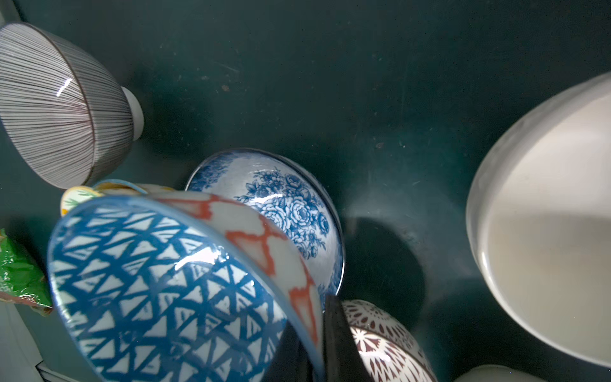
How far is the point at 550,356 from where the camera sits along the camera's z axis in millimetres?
155

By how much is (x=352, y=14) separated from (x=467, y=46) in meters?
0.072

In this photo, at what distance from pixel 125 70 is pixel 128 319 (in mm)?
210

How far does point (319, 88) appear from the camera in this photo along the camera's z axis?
0.155 metres

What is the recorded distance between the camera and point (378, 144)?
0.501 feet

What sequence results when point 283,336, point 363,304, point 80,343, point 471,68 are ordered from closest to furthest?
point 283,336
point 80,343
point 471,68
point 363,304

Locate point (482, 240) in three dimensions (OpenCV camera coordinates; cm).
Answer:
(7.7, 2.2, 9.4)

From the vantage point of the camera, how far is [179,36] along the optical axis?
0.179 m

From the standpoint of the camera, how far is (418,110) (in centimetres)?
14.0

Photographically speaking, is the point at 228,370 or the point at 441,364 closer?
the point at 228,370

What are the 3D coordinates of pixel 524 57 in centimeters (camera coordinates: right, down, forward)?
(12.1, -6.9, 11.9)

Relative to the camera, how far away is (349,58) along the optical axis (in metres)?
0.145

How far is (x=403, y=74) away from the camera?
0.138 meters

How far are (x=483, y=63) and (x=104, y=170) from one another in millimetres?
277

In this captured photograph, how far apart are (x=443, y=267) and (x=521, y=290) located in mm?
53

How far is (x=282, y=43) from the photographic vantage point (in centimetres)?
15.5

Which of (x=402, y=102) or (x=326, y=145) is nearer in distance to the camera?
(x=402, y=102)

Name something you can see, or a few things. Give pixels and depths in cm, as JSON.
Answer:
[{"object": "blue floral bowl", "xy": [284, 201], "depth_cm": 15.3}]
